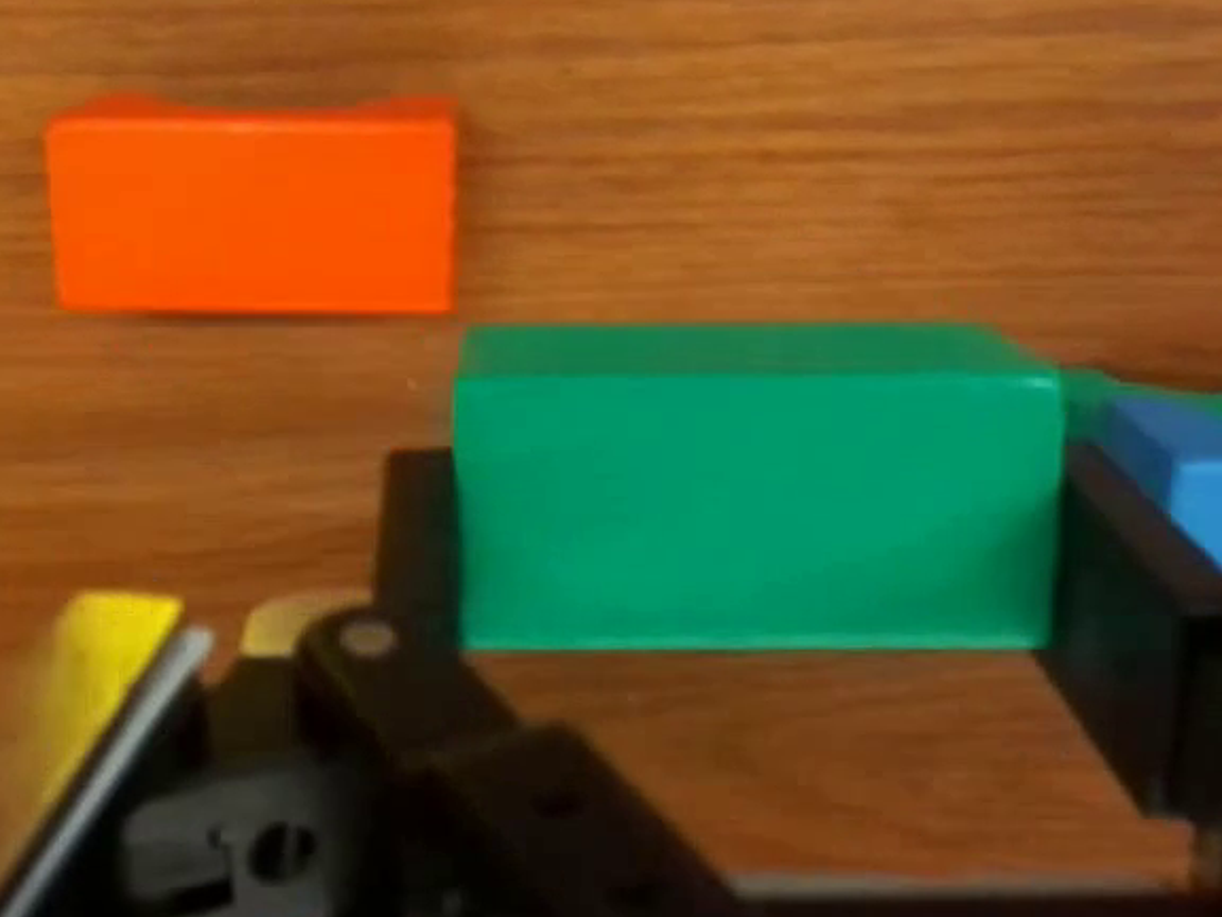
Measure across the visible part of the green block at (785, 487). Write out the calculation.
Real size: about 6.0 cm
Edge pixels: (459, 487), (1057, 487)
Apparent size = 1057 - 459 = 598 px
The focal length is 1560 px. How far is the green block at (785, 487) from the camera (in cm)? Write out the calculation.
Depth = focal length * real size / apparent size = 1560 * 6.0 / 598 = 15.7 cm
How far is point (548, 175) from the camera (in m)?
0.262
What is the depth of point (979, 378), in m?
0.154
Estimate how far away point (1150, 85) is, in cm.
25.4
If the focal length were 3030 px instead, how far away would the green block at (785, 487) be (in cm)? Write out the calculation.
Depth = focal length * real size / apparent size = 3030 * 6.0 / 598 = 30.4 cm
